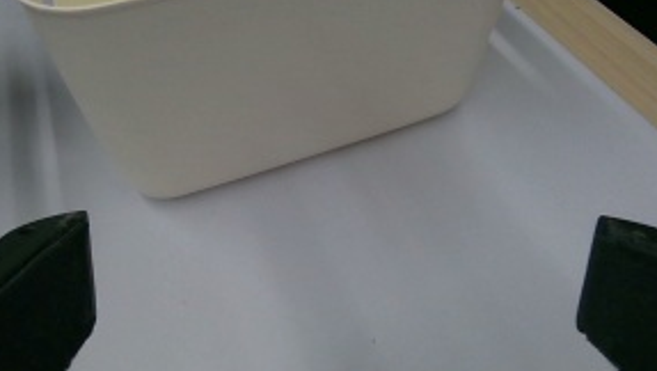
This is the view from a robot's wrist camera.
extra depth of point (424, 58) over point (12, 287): 229 mm
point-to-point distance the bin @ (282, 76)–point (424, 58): 88 mm
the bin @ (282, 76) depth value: 253 mm
